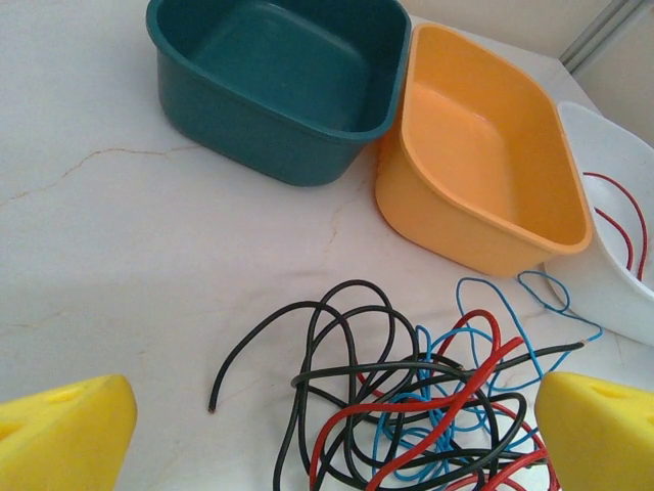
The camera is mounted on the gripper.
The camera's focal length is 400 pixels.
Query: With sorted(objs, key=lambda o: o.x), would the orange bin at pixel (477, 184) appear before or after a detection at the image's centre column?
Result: After.
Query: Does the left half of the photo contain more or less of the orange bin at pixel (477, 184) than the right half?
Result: Less.
